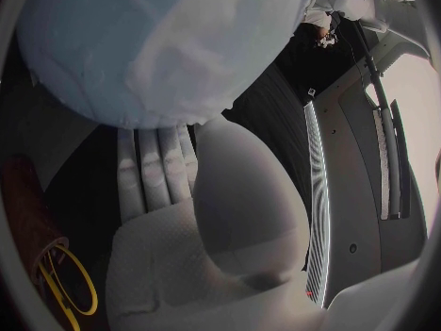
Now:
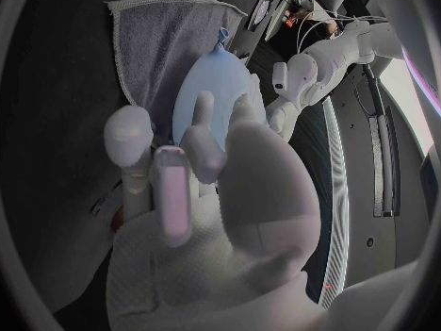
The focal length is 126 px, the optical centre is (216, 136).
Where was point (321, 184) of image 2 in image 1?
[301, 184]
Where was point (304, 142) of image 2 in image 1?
[285, 137]
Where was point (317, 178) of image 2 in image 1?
[297, 178]
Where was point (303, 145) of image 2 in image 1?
[284, 140]
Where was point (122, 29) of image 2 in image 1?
moved
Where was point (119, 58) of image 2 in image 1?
moved
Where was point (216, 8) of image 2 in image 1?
out of view
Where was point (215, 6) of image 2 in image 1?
out of view
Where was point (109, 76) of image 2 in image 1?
moved
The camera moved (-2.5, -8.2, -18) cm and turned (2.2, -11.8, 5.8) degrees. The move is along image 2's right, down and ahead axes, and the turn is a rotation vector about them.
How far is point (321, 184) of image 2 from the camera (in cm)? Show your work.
Same point in image 1: (301, 184)
Lens distortion: too large to triangulate
Estimated depth ≈ 107.3 cm
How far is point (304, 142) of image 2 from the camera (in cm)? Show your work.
Same point in image 1: (285, 137)
Lens distortion: too large to triangulate
Estimated depth ≈ 125.5 cm
